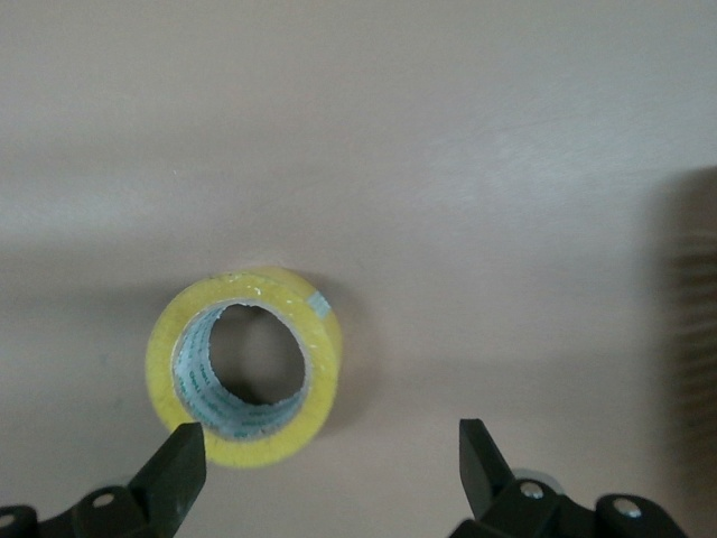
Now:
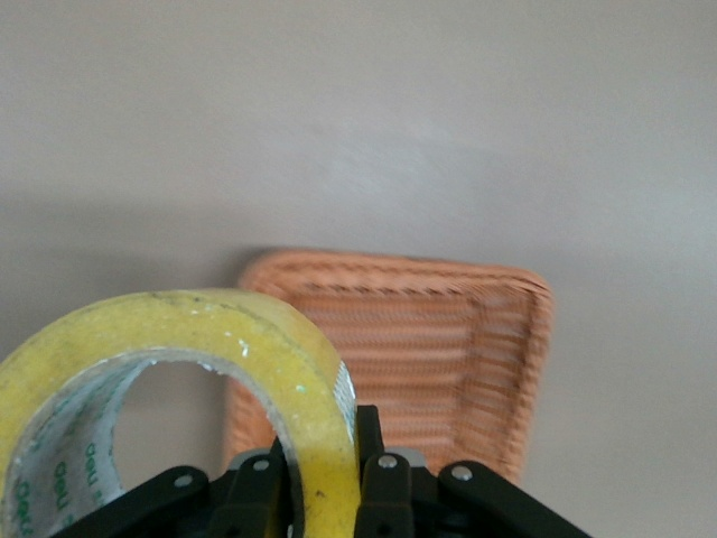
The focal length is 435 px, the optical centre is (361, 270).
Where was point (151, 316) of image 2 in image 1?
moved
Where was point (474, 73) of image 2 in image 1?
out of view
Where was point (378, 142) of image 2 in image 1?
out of view
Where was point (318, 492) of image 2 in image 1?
moved
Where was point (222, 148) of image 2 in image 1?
[659, 58]
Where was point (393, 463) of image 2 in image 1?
on the gripper
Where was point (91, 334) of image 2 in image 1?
moved
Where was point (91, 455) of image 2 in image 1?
moved
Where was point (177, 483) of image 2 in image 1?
on the gripper
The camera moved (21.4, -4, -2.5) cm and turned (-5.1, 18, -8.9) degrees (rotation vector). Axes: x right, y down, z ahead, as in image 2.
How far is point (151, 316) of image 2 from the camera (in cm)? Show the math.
In image 1: it moved, so can't triangulate
Depth ≈ 11.6 cm
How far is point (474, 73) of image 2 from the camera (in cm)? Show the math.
In image 1: out of view, so can't triangulate
Depth ≈ 35.8 cm
